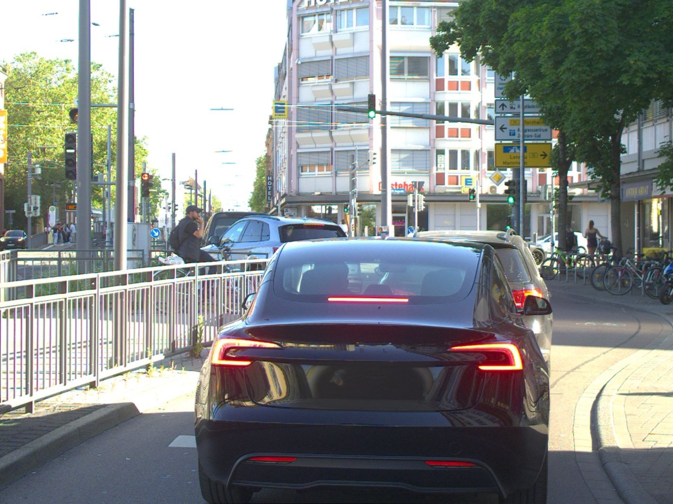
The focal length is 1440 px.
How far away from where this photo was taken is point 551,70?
34.2m

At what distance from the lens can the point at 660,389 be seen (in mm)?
13579

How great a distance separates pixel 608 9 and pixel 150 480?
66.3ft

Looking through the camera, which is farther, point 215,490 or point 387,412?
point 215,490

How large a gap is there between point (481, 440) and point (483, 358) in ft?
1.27

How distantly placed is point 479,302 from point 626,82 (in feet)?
83.9

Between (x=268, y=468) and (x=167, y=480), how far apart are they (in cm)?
178

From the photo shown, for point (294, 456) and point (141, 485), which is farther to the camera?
point (141, 485)

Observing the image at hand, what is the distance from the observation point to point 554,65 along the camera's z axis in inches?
1350

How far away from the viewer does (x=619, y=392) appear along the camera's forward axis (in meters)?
13.2

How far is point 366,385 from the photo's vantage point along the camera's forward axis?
687cm

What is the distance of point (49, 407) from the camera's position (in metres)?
10.7

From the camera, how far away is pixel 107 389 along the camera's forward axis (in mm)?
11645

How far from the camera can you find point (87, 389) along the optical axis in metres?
11.7

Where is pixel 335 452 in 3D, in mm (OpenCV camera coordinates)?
(-7, 937, 6792)

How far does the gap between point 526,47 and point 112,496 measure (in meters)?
27.2

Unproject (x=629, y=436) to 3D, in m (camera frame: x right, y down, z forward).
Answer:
(2.12, 1.32, 10.45)

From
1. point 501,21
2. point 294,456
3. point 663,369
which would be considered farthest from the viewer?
point 501,21

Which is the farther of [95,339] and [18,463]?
[95,339]

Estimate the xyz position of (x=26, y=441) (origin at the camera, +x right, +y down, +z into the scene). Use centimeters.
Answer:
(-200, 122, 928)

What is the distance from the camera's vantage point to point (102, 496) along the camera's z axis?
8.07 m

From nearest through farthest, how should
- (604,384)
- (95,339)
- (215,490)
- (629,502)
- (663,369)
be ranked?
1. (215,490)
2. (629,502)
3. (95,339)
4. (604,384)
5. (663,369)

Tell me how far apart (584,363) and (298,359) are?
31.1 feet
